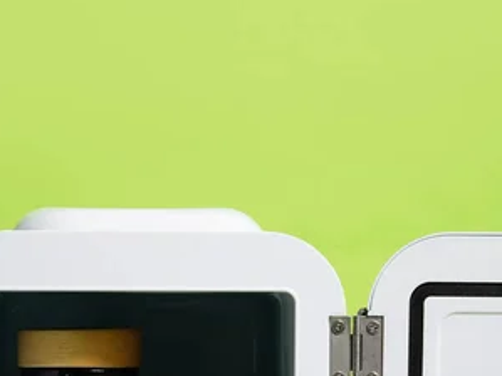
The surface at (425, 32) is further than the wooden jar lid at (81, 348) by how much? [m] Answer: Something like 0.20 m.
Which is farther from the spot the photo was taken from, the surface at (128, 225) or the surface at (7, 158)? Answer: The surface at (7, 158) is more distant.
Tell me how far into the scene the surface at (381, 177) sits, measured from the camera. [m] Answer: 1.28 m.
